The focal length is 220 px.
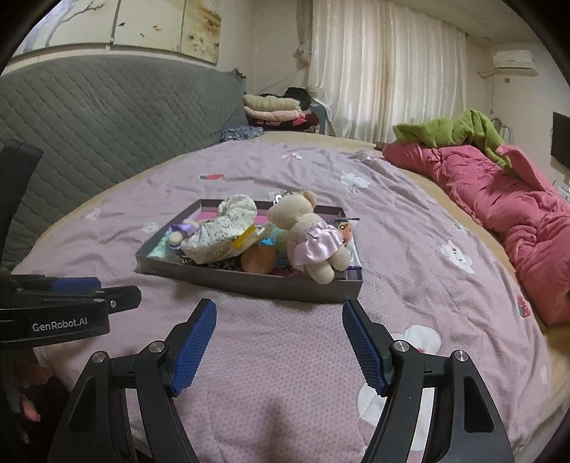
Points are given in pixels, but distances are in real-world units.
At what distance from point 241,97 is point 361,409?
2.023 m

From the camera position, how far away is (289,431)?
0.128 meters

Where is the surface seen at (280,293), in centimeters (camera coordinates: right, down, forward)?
(-0.1, 5.7, 24.7)

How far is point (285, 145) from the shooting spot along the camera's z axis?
0.990 meters

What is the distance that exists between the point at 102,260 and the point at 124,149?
0.597m

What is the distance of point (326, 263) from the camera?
0.222 m

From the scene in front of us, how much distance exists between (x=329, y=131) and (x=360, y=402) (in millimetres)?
2897

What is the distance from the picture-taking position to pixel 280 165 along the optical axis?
2.329ft

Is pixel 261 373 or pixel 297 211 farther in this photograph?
pixel 297 211

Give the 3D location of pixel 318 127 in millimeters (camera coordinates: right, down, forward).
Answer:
(417, -1308, 2197)

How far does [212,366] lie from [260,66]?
308.3 cm

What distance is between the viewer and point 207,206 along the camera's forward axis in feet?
1.491

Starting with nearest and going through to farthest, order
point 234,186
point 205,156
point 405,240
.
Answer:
1. point 405,240
2. point 234,186
3. point 205,156

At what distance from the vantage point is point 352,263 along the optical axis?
23.8 centimetres

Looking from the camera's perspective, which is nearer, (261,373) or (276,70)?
(261,373)

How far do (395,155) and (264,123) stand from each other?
125.8 centimetres

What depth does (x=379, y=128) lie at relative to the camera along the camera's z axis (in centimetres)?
228.9

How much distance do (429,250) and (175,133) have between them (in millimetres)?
1120

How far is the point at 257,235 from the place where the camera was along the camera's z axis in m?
0.242

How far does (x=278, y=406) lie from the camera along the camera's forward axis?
0.489 ft

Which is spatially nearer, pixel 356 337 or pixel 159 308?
pixel 356 337

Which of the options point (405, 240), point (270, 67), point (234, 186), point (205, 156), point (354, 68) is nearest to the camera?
point (405, 240)

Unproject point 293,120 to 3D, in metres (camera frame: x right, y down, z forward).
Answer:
(0.105, -1.084, 1.721)
